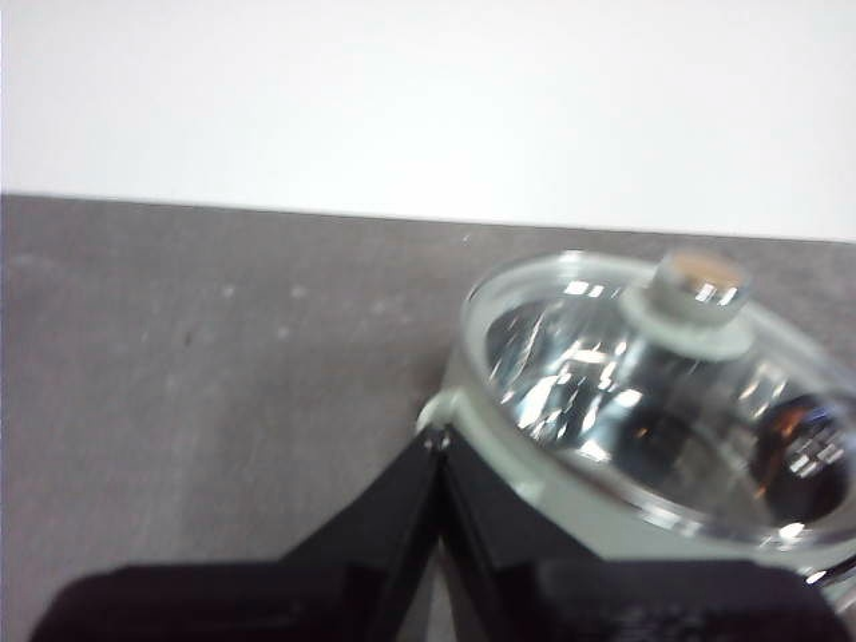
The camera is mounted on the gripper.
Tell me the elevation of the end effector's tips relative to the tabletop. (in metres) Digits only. 0.221
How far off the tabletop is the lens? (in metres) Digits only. 0.314
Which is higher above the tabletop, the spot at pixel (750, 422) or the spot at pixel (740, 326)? spot at pixel (740, 326)
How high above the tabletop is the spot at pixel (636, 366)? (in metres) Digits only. 0.083
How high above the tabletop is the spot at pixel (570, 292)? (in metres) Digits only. 0.127
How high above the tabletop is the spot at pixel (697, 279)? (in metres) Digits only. 0.194
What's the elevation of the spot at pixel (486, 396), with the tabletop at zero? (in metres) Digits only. 0.134
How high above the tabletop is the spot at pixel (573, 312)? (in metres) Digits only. 0.113
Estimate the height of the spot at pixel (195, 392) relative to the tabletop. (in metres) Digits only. 0.000
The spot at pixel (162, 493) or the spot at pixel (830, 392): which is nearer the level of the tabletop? spot at pixel (162, 493)
